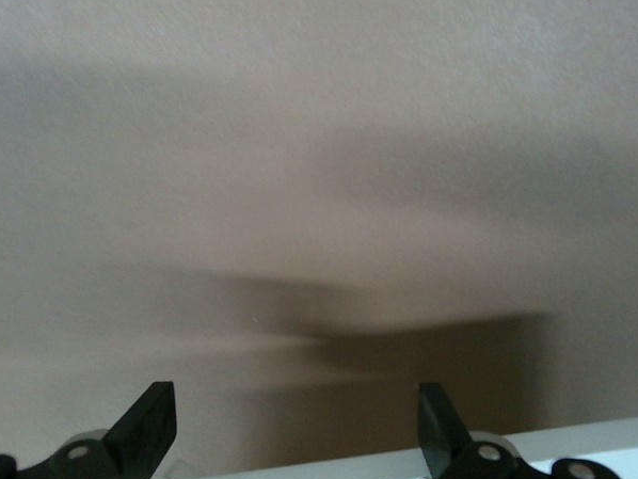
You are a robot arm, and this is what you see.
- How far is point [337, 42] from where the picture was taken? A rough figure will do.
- 16cm
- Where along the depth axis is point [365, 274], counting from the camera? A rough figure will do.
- 20cm
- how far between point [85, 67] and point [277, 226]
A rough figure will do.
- 10cm
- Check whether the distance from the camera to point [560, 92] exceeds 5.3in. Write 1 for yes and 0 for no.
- 1
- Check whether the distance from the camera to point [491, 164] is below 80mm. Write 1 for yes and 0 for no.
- 0
